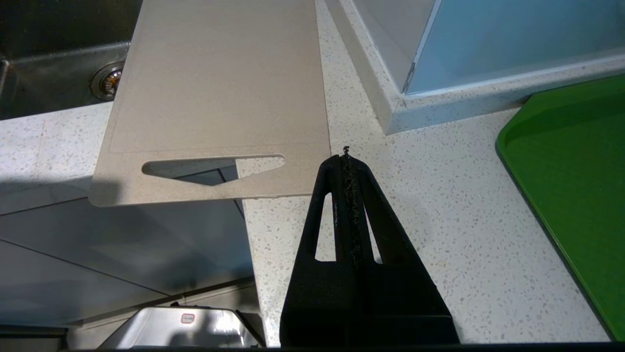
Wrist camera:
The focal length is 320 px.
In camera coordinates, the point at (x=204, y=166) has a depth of 34.9 cm.
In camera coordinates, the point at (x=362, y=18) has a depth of 38.0 cm.
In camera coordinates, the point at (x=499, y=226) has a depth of 31.5 cm.
